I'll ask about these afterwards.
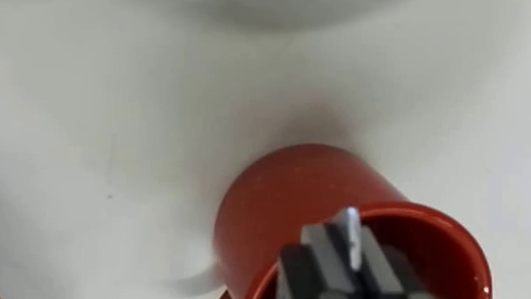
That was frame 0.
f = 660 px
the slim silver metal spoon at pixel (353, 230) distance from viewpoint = 0.16 m
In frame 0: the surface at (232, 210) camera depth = 0.27 m
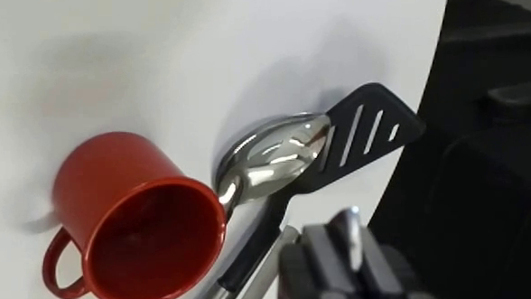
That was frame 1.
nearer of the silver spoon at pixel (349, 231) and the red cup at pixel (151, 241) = The silver spoon
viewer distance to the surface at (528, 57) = 0.99 m
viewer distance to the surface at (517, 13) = 1.16 m
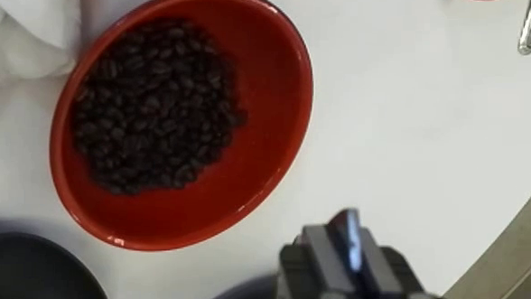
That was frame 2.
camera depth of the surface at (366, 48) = 0.49 m
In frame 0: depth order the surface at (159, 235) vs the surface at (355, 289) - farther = The surface at (159, 235)
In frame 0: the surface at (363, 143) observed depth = 0.29 m
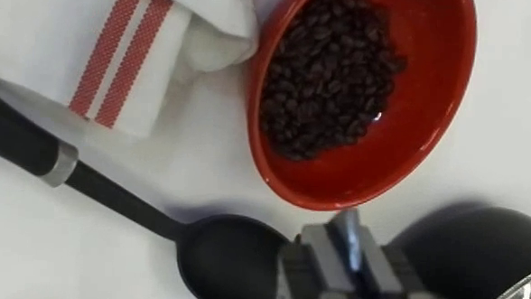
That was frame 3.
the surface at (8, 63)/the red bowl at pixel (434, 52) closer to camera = The surface at (8, 63)
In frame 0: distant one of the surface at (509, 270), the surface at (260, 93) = The surface at (509, 270)
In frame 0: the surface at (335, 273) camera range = 0.14 m
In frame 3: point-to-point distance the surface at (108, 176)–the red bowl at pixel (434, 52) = 0.22 m
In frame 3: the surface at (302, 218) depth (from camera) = 0.50 m
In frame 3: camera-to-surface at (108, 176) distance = 0.39 m
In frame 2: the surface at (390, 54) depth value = 0.50 m
